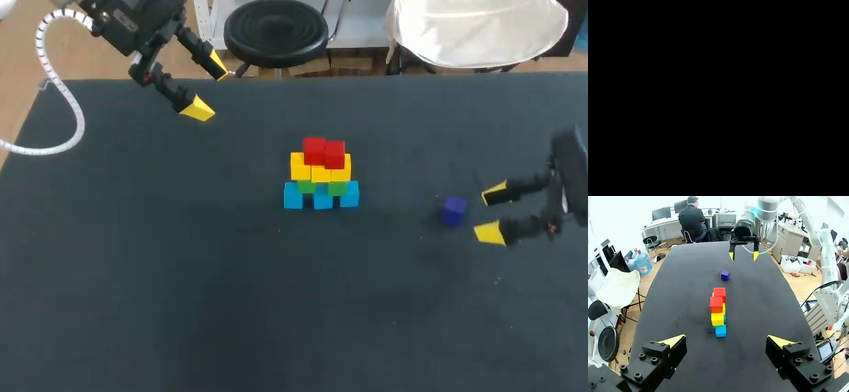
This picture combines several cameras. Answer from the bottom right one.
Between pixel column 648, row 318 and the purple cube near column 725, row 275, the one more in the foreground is pixel column 648, row 318.
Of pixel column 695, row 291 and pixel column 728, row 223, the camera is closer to pixel column 695, row 291.
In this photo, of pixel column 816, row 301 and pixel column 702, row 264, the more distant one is pixel column 816, row 301.
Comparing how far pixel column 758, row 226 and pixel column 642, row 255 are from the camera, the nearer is pixel column 642, row 255.
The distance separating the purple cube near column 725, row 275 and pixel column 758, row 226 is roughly 2.755 meters.
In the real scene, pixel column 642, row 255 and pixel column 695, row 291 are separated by 1.844 meters, point to point.
